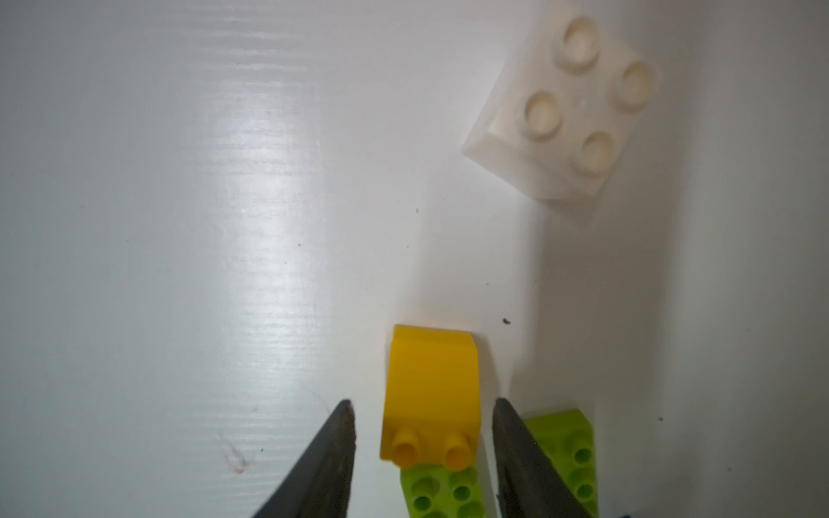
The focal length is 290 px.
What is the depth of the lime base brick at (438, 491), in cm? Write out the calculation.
True size ≈ 3.0 cm
Opposite edges: (403, 491), (481, 491)
Apparent size = 481 - 403 = 78 px
Distance from the camera = focal length × true size / apparent size = 290 × 3.0 / 78 = 11.2 cm
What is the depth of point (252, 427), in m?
0.118
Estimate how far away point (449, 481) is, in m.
0.112
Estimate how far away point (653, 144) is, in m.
0.106
